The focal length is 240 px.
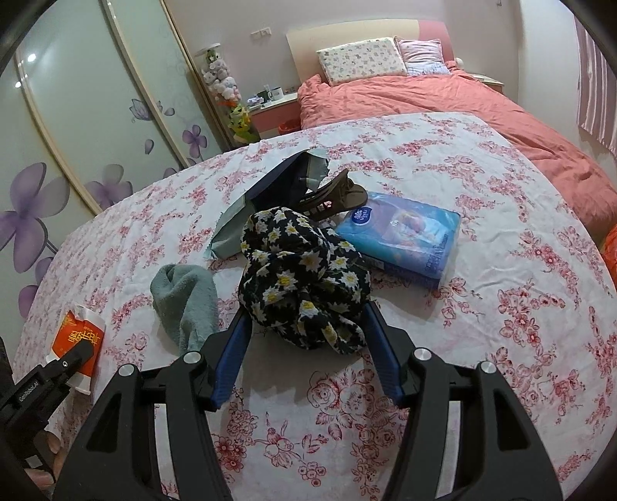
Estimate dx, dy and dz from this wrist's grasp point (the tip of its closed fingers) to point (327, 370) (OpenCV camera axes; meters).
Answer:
(0.009, 0.026, -0.016)

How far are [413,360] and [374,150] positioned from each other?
22.7 cm

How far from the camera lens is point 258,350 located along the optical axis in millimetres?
130

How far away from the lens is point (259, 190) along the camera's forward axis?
0.533 ft

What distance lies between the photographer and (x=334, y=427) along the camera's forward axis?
0.09 metres

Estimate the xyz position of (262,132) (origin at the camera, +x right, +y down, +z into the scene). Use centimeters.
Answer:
(-39.0, -101.5, 182.1)

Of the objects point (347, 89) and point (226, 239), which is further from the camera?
point (347, 89)

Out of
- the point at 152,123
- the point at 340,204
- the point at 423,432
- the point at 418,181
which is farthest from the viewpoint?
the point at 152,123

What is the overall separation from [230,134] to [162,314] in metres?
2.33

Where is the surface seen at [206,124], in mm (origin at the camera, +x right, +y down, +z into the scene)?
(-922, -1151, 1794)

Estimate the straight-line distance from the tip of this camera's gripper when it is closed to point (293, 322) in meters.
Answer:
0.03

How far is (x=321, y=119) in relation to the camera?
1.07 m

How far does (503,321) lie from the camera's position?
9.7 cm

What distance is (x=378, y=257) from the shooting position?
0.13 m

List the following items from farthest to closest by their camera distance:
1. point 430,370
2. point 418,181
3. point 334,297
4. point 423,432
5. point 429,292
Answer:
point 418,181 > point 429,292 > point 334,297 > point 430,370 > point 423,432

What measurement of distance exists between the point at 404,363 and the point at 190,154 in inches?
73.73

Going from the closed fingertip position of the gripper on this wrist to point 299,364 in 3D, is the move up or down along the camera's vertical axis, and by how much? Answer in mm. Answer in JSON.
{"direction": "down", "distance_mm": 25}

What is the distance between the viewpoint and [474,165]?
7.25 inches

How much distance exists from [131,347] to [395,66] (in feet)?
7.12

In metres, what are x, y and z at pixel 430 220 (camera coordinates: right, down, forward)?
(0.074, -0.019, 0.129)

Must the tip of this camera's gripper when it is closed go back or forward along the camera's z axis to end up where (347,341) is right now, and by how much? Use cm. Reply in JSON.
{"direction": "back", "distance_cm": 2.3}

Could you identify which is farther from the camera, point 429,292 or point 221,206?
point 221,206

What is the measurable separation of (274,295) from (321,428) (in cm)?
7.2

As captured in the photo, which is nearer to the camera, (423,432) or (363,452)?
(423,432)

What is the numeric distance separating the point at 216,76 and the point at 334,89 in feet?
3.41

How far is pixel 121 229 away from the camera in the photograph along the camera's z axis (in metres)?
0.31

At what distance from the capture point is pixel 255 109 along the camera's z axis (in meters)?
1.68
